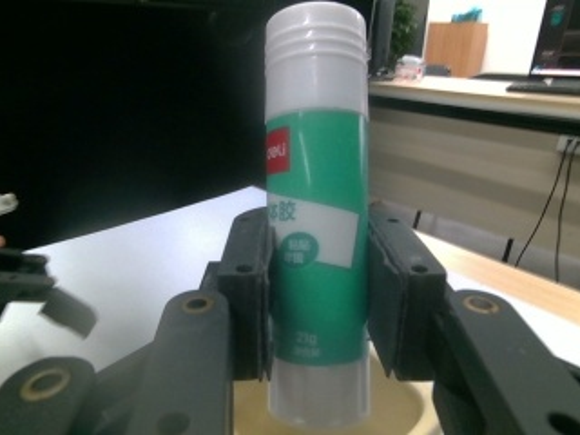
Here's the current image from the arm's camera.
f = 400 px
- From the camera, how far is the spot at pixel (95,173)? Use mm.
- 1022 millimeters
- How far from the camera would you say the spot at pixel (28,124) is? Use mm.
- 919 millimeters
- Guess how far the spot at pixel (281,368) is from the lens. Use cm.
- 9.1 centimeters
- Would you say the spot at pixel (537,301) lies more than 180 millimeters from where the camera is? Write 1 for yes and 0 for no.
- 1
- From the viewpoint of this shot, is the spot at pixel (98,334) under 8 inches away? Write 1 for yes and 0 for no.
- 0
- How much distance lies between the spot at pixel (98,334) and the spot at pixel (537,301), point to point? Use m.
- 0.441 meters
